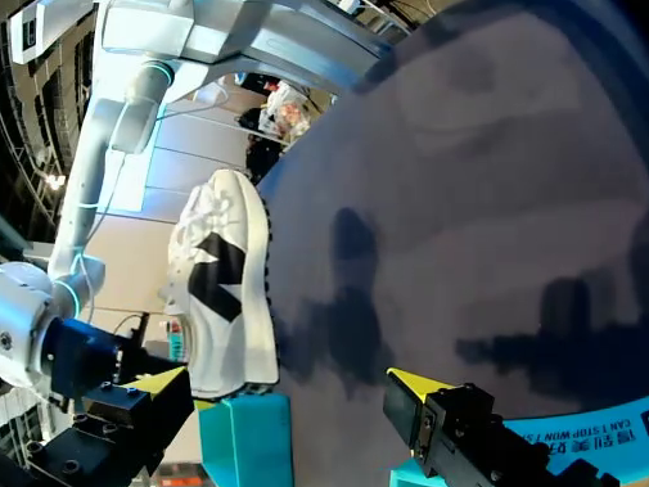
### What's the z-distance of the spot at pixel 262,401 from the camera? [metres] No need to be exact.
roughly 0.50 m

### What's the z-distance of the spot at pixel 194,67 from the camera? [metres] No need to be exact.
roughly 0.61 m

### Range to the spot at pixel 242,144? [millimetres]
roughly 2913 mm

